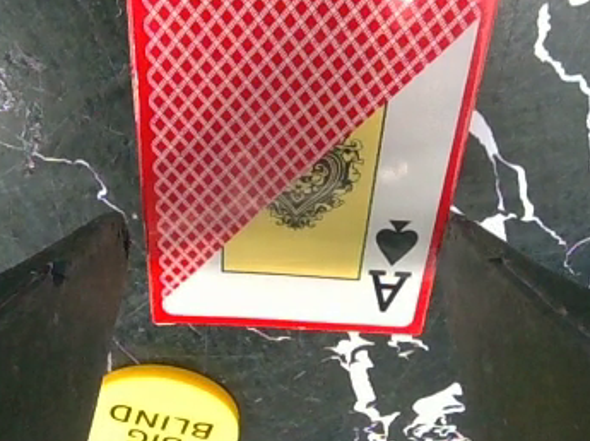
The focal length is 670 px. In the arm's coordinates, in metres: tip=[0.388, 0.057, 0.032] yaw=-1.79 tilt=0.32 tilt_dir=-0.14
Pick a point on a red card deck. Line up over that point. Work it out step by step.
Red card deck: at (310, 65)
Going straight down, the gripper lands at: (279, 234)
Offset right in the picture ~ 0.007 m
Offset up in the picture ~ 0.043 m
Picture right, in the arm's axes = (cos(yaw), sin(yaw)) = (cos(-1.79), sin(-1.79)) = (-0.217, -0.976)
Picture up, in the arm's axes = (-sin(yaw), cos(yaw)) = (0.976, -0.217)
Move = offset right * picture right + offset up * picture up = 0.007 * (-0.217, -0.976) + 0.043 * (0.976, -0.217) = (0.040, -0.016) m
Target = tip + move = (0.388, 0.057) + (0.040, -0.016) = (0.428, 0.041) m
Distance to move = sqrt(0.040**2 + (-0.016)**2) = 0.043 m
Lined up already (within 0.02 m)? 0.043 >= 0.02, so no
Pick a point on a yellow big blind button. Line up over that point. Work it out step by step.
Yellow big blind button: at (166, 421)
Going straight down, the gripper lands at: (279, 234)
Offset right in the picture ~ -0.037 m
Offset up in the picture ~ -0.088 m
Picture right, in the arm's axes = (cos(yaw), sin(yaw)) = (cos(-1.79), sin(-1.79)) = (-0.217, -0.976)
Picture up, in the arm's axes = (-sin(yaw), cos(yaw)) = (0.976, -0.217)
Move = offset right * picture right + offset up * picture up = -0.037 * (-0.217, -0.976) + (-0.088) * (0.976, -0.217) = (-0.078, 0.055) m
Target = tip + move = (0.388, 0.057) + (-0.078, 0.055) = (0.310, 0.112) m
Distance to move = sqrt((-0.078)**2 + 0.055**2) = 0.095 m
Lined up already (within 0.02 m)? 0.095 >= 0.02, so no
